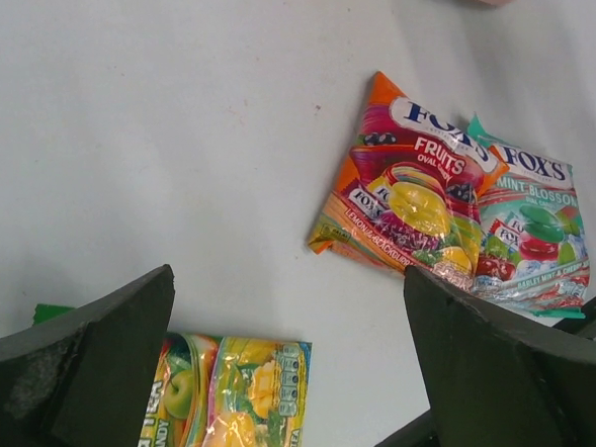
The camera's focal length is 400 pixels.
the teal-white bag distance from lens (inches) ... 13.1
the surface at (53, 114) camera distance (inches) ... 8.8
pixel of the red-orange bag ... (410, 199)
